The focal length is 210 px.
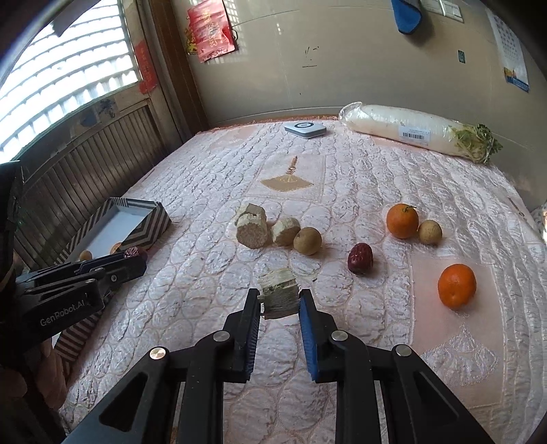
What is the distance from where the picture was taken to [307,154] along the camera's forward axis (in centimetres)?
33.2

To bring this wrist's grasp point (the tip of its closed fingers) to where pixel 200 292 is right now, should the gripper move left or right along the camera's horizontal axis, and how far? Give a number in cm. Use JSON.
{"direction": "left", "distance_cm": 7.0}

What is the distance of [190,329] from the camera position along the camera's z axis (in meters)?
0.157

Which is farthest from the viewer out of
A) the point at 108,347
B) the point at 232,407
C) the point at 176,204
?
the point at 176,204

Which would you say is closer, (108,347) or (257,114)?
(108,347)

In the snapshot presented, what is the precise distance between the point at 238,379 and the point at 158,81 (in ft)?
2.974

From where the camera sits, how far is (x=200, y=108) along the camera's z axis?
28.01 inches

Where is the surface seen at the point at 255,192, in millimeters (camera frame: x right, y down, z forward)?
(-26, -68, 279)

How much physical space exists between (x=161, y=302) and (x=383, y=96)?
0.802 metres

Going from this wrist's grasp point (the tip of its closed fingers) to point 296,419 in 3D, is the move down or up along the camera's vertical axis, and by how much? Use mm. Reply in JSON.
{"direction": "down", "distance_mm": 75}

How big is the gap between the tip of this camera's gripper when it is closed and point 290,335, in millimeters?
34

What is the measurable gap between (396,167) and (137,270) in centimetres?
34.6

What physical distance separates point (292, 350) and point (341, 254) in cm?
9.4

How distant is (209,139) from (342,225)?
0.495 meters

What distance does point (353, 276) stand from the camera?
165 millimetres

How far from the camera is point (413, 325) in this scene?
121 millimetres

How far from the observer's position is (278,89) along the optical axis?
0.609m

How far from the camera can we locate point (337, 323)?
0.138 m

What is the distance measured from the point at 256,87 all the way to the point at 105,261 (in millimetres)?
764

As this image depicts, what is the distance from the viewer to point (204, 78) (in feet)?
2.030

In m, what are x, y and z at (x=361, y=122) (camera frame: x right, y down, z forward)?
(0.166, -0.233, 0.333)

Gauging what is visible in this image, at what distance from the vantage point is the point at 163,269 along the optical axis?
213 mm

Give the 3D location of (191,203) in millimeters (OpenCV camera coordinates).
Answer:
(-125, -58, 293)

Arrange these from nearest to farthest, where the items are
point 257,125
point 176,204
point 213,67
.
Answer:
point 176,204 < point 257,125 < point 213,67

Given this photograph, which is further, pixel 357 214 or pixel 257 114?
pixel 257 114

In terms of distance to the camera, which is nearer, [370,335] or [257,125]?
[370,335]

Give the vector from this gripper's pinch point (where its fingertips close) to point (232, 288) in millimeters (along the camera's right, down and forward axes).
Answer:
(-38, 3, 50)
